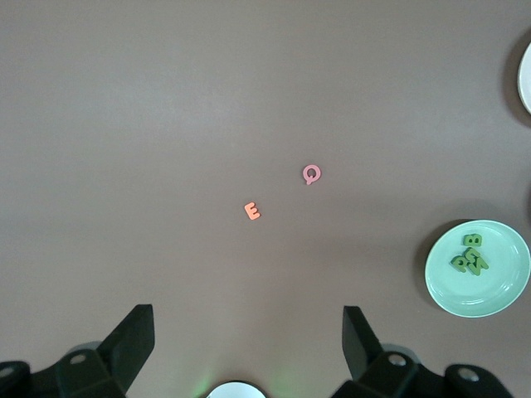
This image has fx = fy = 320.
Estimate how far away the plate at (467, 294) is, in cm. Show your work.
Actual size ≈ 19.7 cm
Opposite edges: (477, 220), (477, 317)
Apparent size = 317 − 220 = 97 px
Depth = focal length × actual size ÷ apparent size = 320 × 19.7 ÷ 97 = 65.0 cm
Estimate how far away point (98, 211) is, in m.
0.649
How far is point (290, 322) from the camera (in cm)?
67.6
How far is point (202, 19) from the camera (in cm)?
57.8
